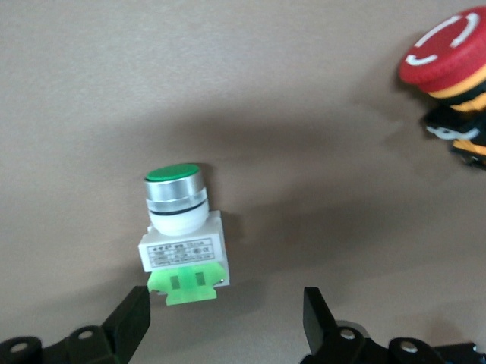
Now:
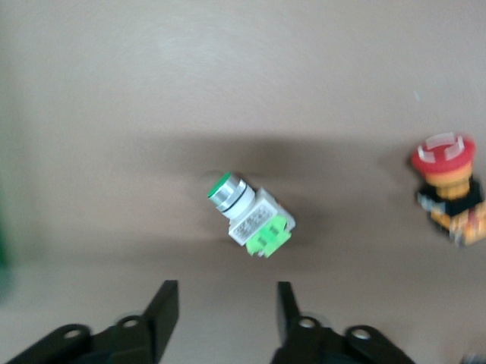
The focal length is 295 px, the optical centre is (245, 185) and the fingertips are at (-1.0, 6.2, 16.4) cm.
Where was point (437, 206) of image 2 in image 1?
[463, 129]
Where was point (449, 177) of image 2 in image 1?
[469, 77]
